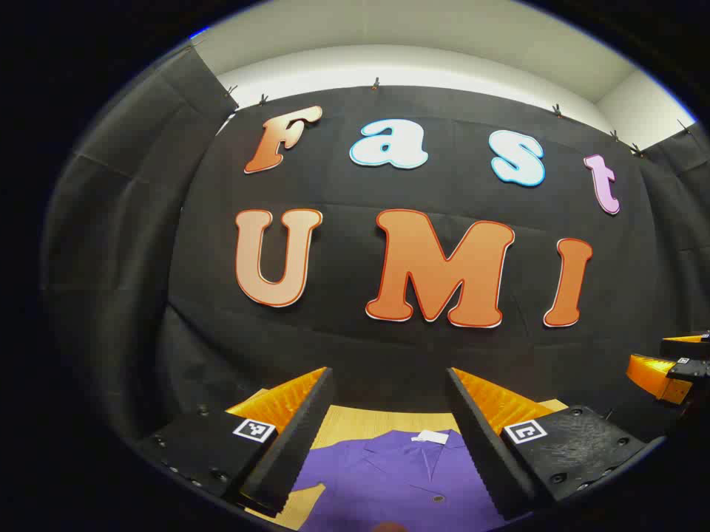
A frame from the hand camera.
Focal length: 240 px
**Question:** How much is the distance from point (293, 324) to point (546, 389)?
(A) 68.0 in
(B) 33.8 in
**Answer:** B

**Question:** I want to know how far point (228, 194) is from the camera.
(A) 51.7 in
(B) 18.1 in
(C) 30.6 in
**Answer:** C

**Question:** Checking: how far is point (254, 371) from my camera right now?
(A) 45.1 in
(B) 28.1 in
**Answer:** B

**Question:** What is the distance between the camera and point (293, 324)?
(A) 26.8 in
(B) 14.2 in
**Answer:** A

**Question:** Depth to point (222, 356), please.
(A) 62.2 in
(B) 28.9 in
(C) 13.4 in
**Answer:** B

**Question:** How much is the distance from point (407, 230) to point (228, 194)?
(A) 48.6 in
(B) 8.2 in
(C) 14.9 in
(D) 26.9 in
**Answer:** D

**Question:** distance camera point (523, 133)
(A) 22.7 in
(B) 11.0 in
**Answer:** A

